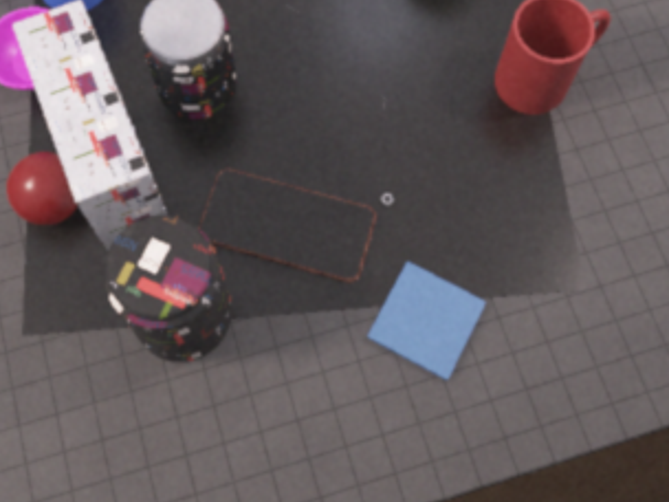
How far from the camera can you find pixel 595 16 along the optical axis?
0.897 meters

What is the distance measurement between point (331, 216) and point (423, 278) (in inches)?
4.03

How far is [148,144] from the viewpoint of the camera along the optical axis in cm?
95.0

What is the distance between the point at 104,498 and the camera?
85.0 cm

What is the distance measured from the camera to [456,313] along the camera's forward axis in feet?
2.940

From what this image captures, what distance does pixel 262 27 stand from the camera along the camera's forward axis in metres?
0.992

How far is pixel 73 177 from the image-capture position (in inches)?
28.23

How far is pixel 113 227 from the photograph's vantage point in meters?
0.782

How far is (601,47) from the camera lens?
99.1cm

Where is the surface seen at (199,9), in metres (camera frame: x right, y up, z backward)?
(-0.121, 0.214, -0.860)

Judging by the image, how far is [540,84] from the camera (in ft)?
2.979

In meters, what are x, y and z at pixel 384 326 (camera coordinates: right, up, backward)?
(0.044, -0.067, -0.891)

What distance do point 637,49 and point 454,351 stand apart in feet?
1.210

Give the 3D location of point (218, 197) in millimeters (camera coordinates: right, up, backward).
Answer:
(-109, 51, -926)
